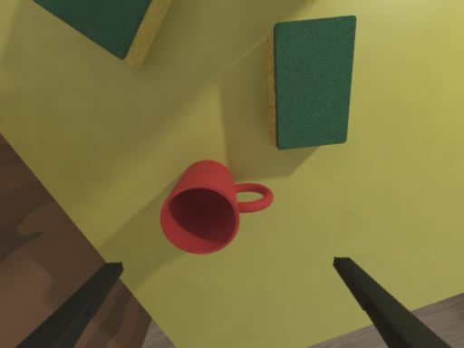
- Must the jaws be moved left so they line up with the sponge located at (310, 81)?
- no
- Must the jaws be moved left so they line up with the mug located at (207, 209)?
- yes
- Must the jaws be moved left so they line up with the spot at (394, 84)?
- no
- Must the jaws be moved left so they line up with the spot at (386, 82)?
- no
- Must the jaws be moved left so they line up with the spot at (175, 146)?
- yes
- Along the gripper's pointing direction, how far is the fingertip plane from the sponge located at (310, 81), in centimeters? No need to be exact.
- 11 centimeters
